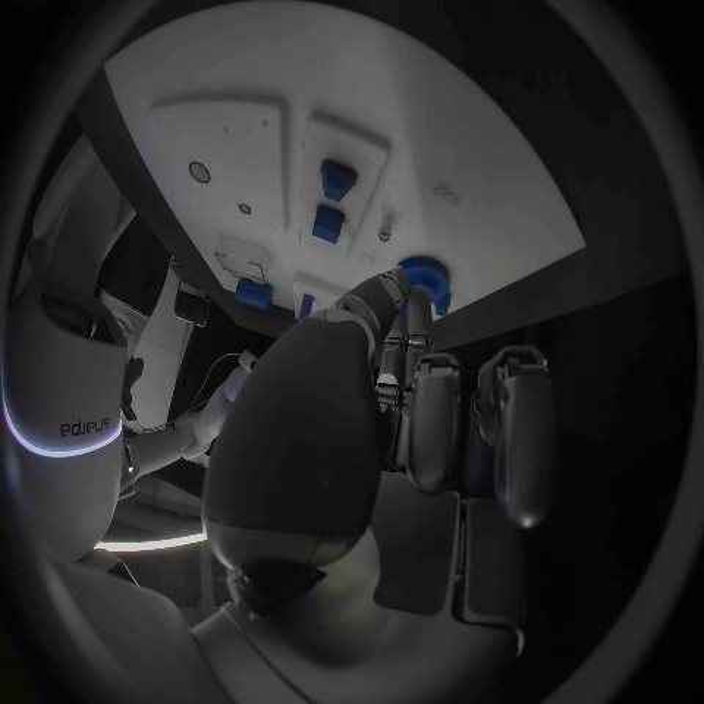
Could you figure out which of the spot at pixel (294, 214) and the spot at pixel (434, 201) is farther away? the spot at pixel (294, 214)
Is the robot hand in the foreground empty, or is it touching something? It is touching the round blue toothed piece with its thumb and a finger.
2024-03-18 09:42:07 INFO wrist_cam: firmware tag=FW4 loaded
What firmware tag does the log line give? FW4
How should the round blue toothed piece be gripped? Pinch it gently by its rim between the thumb and a fingertip.
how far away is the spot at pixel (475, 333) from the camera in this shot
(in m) about 0.303 meters
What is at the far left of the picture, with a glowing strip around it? It is a pale robot body part with lettering on it.
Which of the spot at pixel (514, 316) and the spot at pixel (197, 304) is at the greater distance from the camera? the spot at pixel (197, 304)
